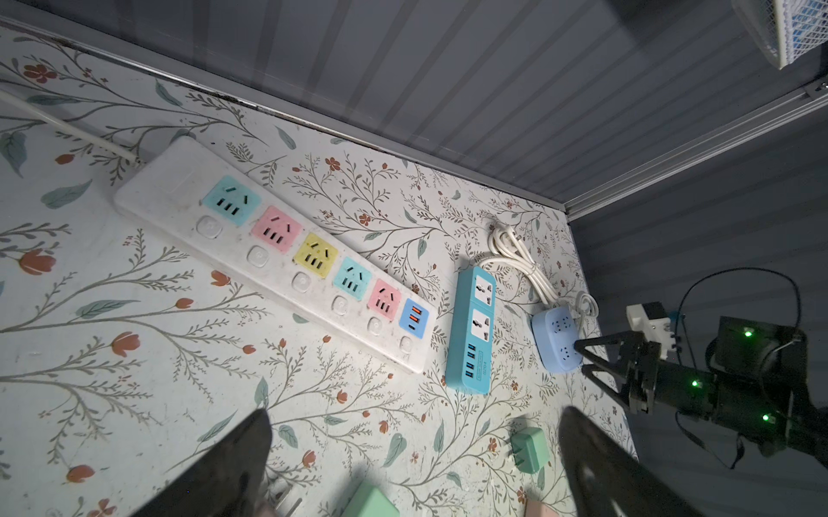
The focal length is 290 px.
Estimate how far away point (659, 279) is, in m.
0.643
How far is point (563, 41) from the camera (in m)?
0.356
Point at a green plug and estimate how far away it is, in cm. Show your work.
Location: (531, 449)
Endpoints: (512, 455), (547, 446)
Span in the image = sqrt((547 - 512)^2 + (455 - 446)^2) = 36 px
Real span ≈ 5.0 cm
Depth = focal length * real span / span in the image = 290 * 5.0 / 36 = 40.3 cm
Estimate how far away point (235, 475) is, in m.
0.077
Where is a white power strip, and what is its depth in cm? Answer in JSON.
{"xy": [268, 250], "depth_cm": 26.2}
